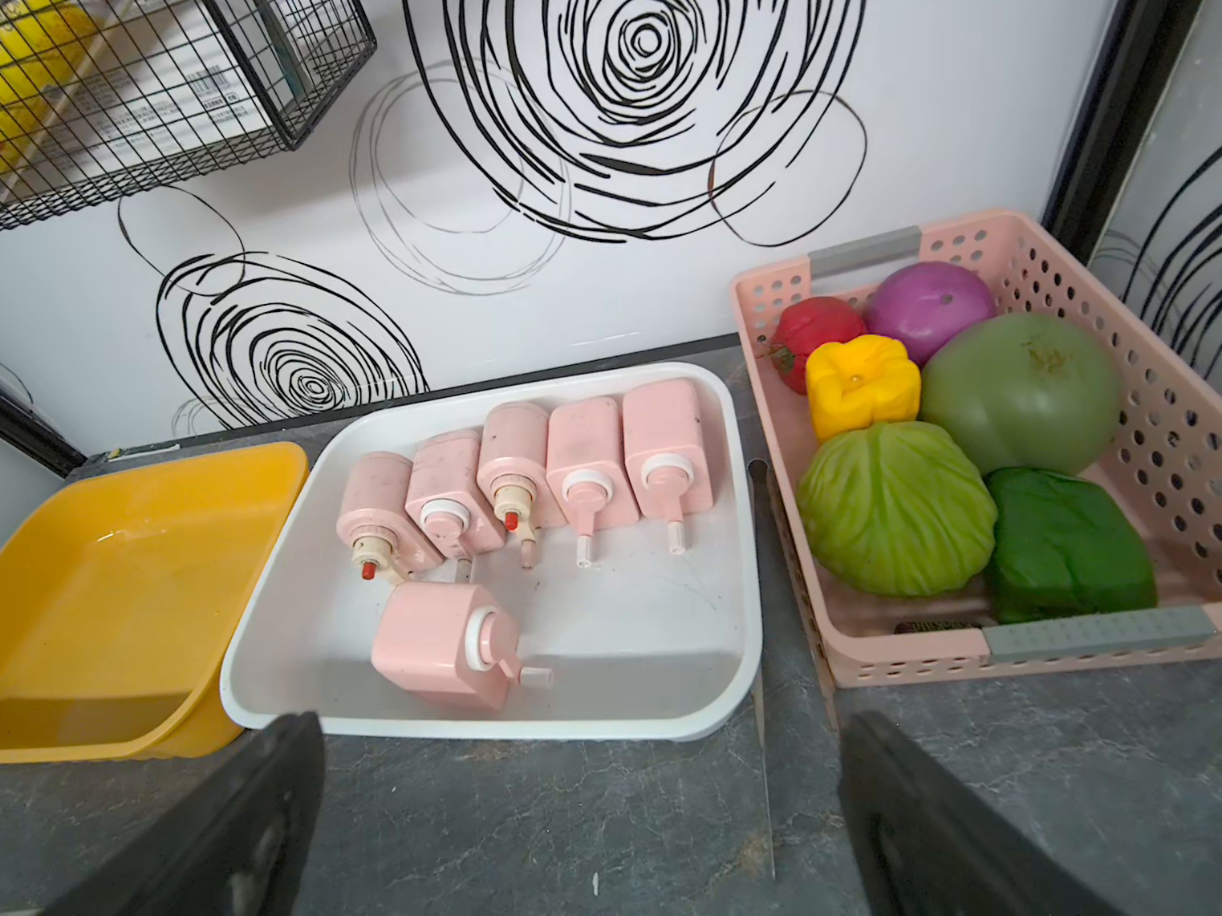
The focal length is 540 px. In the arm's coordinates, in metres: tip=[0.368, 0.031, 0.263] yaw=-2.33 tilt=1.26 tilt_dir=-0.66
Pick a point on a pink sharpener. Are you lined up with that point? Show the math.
Pink sharpener: pixel (661, 409)
Spot straight below the gripper: (737, 906)
Offset right in the image ≈ 0.006 m, after correcting for the viewing angle (in raw pixels, the point is left of the landing spot)
Offset up in the image ≈ 0.242 m
Image right, in the arm's axes = (cos(yaw), sin(yaw)) = (cos(-2.33), sin(-2.33)) = (-0.688, -0.725)
Image up, in the arm's axes = (-sin(yaw), cos(yaw)) = (0.725, -0.688)
Move = offset right × image right + offset up × image up = 0.006 × (-0.688, -0.725) + 0.242 × (0.725, -0.688) = (0.171, -0.171) m
New position = tip + move = (0.368, 0.031) + (0.171, -0.171) = (0.539, -0.140) m
Distance to move = √(0.171² + (-0.171)²) = 0.242 m
Lined up (within 0.02 m)? 0.242 ≥ 0.02, so no
